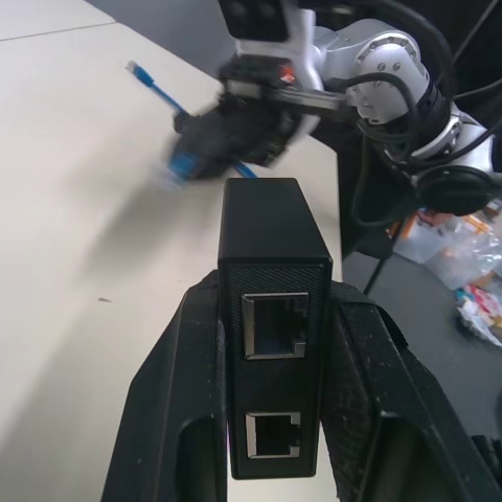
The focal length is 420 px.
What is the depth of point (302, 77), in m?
0.234
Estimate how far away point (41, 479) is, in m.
0.154
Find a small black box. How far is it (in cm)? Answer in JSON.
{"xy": [276, 266], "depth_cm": 7.3}
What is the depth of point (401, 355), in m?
0.066
